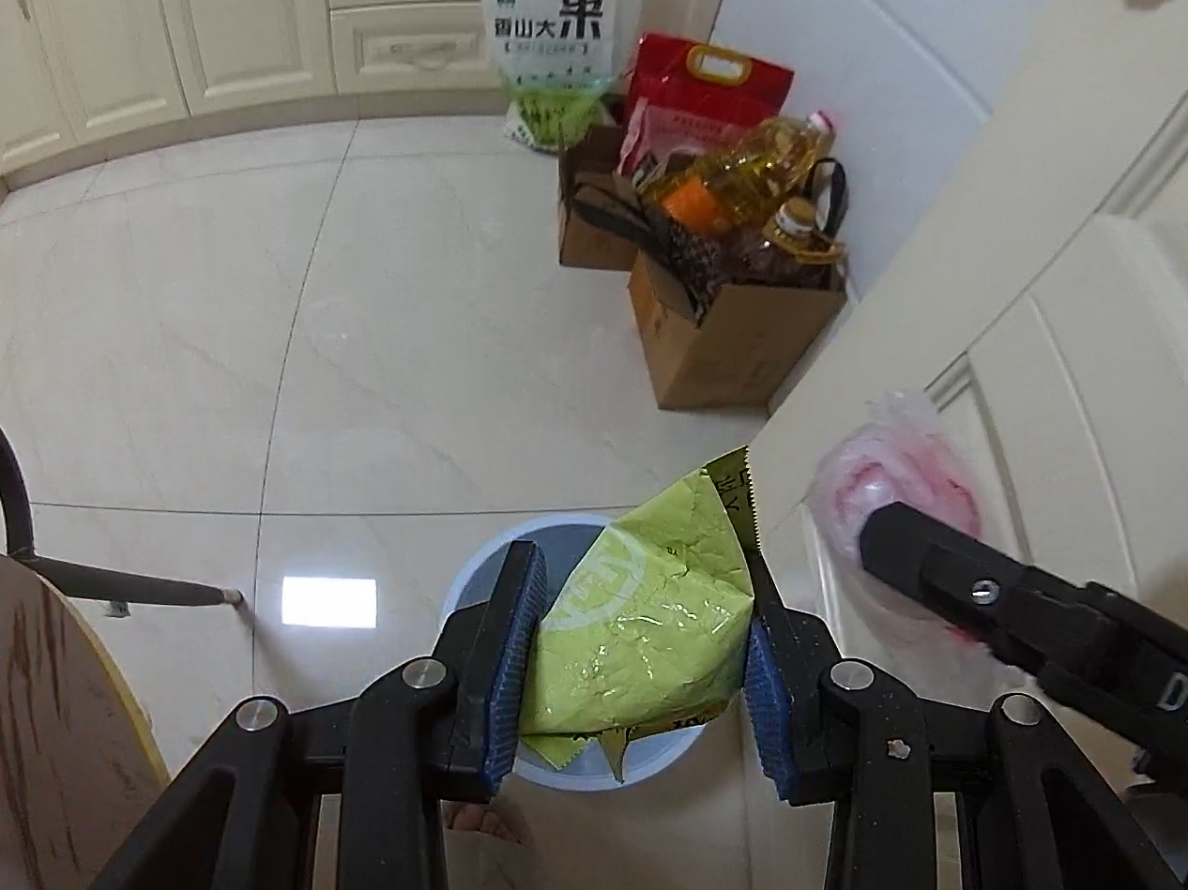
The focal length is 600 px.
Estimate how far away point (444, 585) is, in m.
0.757
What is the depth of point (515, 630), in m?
0.092
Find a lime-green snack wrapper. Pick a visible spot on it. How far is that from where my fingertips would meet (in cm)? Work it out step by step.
Where the fingertips would meet: pixel (635, 557), depth ≈ 13.1 cm
Lime-green snack wrapper: pixel (637, 651), depth ≈ 9.5 cm
Ahead = object depth - fingertip depth = 9.5 - 13.1 = -3.6 cm
Right of the fingertips ≈ 0.0 cm
Down from the fingertips ≈ 0.8 cm
Straight-line distance = √(ahead² + right² + down²) = √((-3.6)² + 0.0² + 0.8²) = 3.7 cm
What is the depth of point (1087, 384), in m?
0.276
